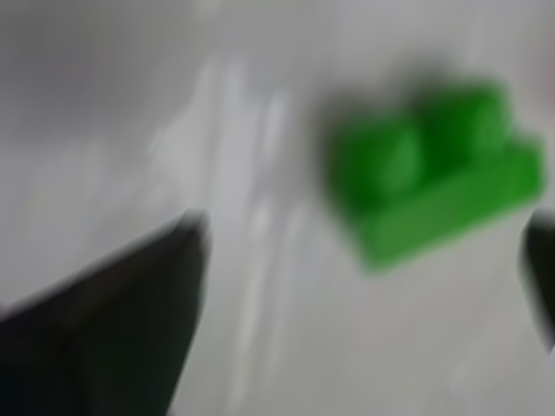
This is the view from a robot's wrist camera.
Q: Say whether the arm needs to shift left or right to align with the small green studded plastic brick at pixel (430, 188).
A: right
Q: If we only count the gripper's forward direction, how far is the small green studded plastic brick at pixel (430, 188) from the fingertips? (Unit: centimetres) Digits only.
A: 3.6
